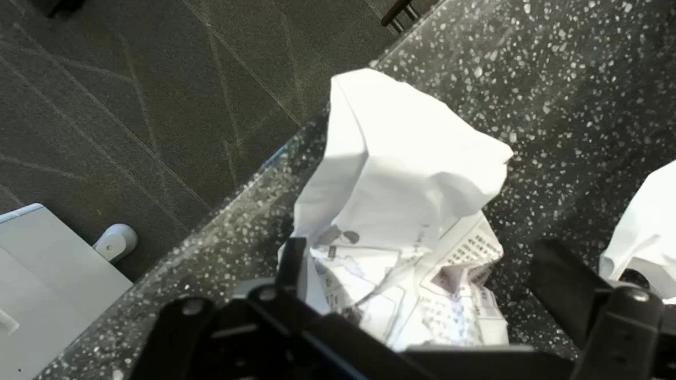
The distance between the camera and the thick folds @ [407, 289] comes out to 0.153m.
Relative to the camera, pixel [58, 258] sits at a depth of 0.904m.
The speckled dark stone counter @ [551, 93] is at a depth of 0.179m.
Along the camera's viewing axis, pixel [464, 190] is 0.144m out.
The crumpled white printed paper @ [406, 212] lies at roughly 0.149m from the camera.
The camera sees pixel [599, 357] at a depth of 0.083m.
